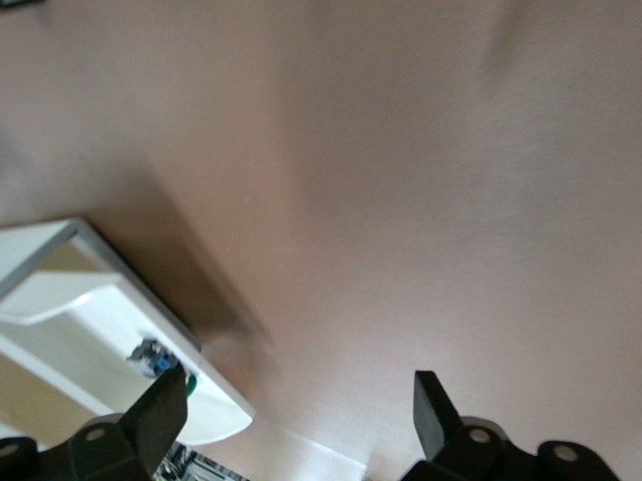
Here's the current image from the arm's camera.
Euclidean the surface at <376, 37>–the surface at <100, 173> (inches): 13.1
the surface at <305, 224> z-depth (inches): 12.9
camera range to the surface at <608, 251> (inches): 9.1
